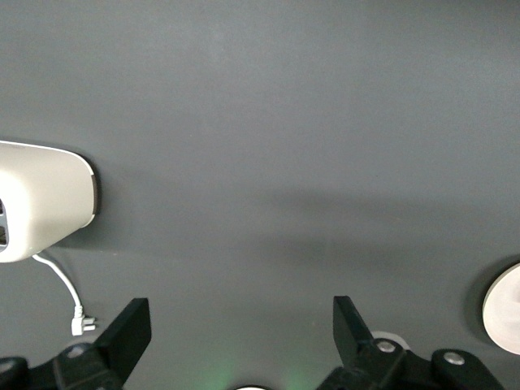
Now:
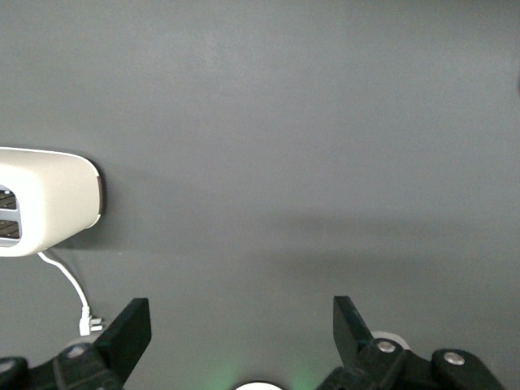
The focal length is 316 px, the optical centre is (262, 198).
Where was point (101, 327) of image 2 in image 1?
[94, 327]
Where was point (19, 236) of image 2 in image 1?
[5, 241]
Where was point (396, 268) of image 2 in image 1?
[400, 281]
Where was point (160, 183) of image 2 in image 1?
[158, 184]
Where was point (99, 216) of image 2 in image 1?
[93, 216]
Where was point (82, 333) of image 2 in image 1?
[74, 333]
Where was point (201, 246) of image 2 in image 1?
[200, 250]
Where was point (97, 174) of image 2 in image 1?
[92, 172]
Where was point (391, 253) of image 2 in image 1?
[396, 265]
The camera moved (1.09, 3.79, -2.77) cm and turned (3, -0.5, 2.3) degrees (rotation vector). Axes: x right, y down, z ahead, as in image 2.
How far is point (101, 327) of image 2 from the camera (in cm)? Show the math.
Match in image 1: (94, 327)
Lens distortion: small
With the camera's turn undone = (94, 327) rotated by (-3, 0.5, -2.3) degrees = (99, 353)
Disparity in y = 353 - 327 = 26 px
Pixels from centre = 353 - 198 = 155 px
Depth = (focal length * move down - pixels from centre * move ahead) / disparity = (316 * 3.79 - 155 * (-2.77)) / 26 = (1197.64 - (-429.35)) / 26 = 1626.99 / 26 = 62.6 cm
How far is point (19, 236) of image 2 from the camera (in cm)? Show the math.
Match in image 1: (5, 241)
Lens distortion: small
With the camera's turn undone = (5, 241) rotated by (-3, 0.5, -2.3) degrees = (9, 268)
Disparity in y = 268 - 236 = 32 px
Pixels from centre = 268 - 198 = 70 px
Depth = (focal length * move down - pixels from centre * move ahead) / disparity = (316 * 3.79 - 70 * (-2.77)) / 32 = (1197.64 - (-193.9)) / 32 = 1391.54 / 32 = 43.5 cm
